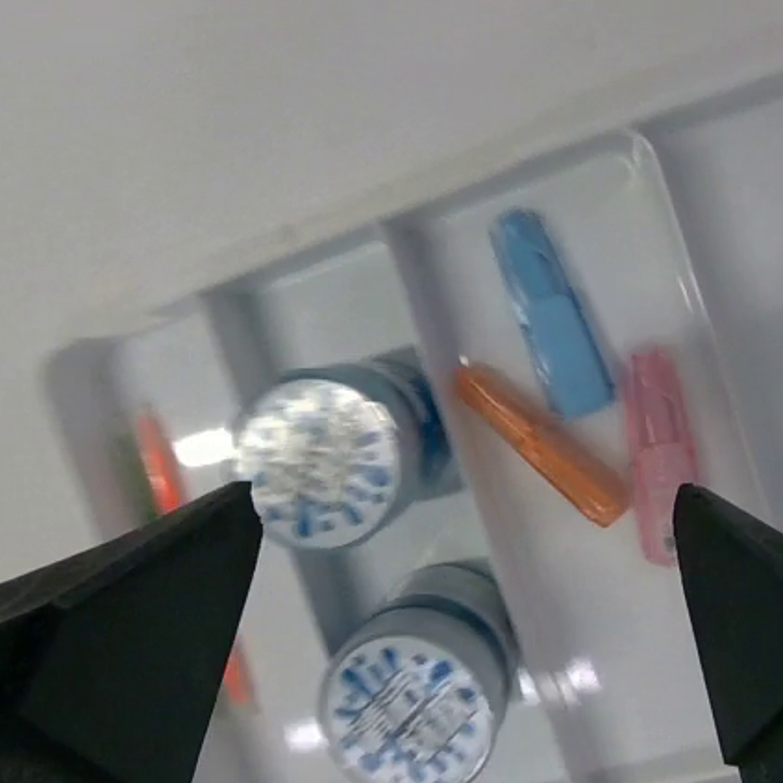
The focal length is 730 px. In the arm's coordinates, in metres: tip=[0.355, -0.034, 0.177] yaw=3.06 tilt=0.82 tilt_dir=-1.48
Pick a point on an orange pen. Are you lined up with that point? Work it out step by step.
Orange pen: at (596, 491)
Where the gripper would land if lowered vertically: (543, 433)
Gap right in the image ≈ 0.022 m
Gap up in the image ≈ -0.023 m
Image right, in the arm's axes = (cos(yaw), sin(yaw)) = (cos(3.06), sin(3.06)) = (-0.997, 0.082)
Image up, in the arm's axes = (-sin(yaw), cos(yaw)) = (-0.082, -0.997)
Move = gap right × image right + gap up × image up = 0.022 × (-0.997, 0.082) + (-0.023) × (-0.082, -0.997) = (-0.020, 0.025) m
Goal = tip + move = (0.355, -0.034) + (-0.020, 0.025) = (0.335, -0.009) m
Length of the move = √((-0.020)² + 0.025²) = 0.032 m
Lined up (within 0.02 m)? 0.032 ≥ 0.02, so no
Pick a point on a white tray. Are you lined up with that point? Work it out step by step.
White tray: at (704, 217)
Where the gripper would land if lowered vertically: (543, 433)
Gap right in the image ≈ 0.062 m
Gap up in the image ≈ 0.085 m
Image right, in the arm's axes = (cos(yaw), sin(yaw)) = (cos(3.06), sin(3.06)) = (-0.997, 0.082)
Image up, in the arm's axes = (-sin(yaw), cos(yaw)) = (-0.082, -0.997)
Move = gap right × image right + gap up × image up = 0.062 × (-0.997, 0.082) + 0.085 × (-0.082, -0.997) = (-0.069, -0.080) m
Goal = tip + move = (0.355, -0.034) + (-0.069, -0.080) = (0.286, -0.114) m
Length of the move = √((-0.069)² + (-0.080)²) = 0.106 m
Lined up (within 0.02 m)? 0.106 ≥ 0.02, so no
